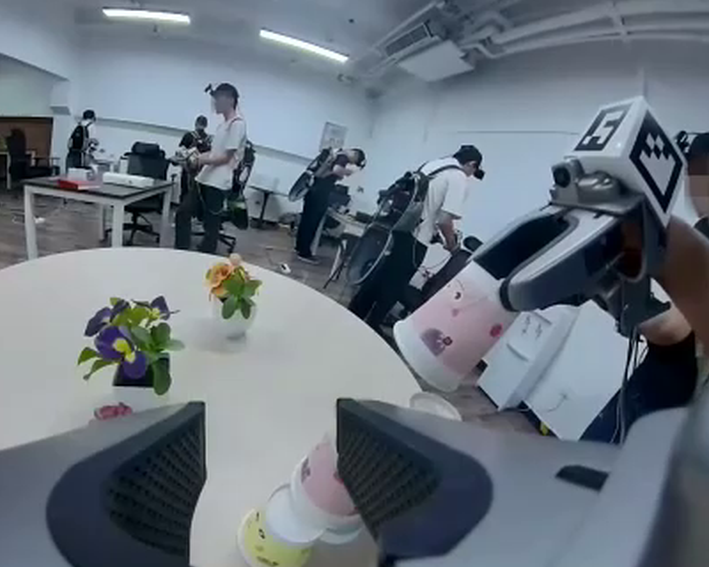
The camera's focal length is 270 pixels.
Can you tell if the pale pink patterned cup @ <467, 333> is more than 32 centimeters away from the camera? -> nope
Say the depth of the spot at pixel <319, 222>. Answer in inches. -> 146.6 inches
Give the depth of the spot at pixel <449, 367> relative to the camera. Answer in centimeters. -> 20.2 centimeters
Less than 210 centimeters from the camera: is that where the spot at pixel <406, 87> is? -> nope
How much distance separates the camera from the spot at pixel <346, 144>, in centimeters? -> 495.8 centimeters
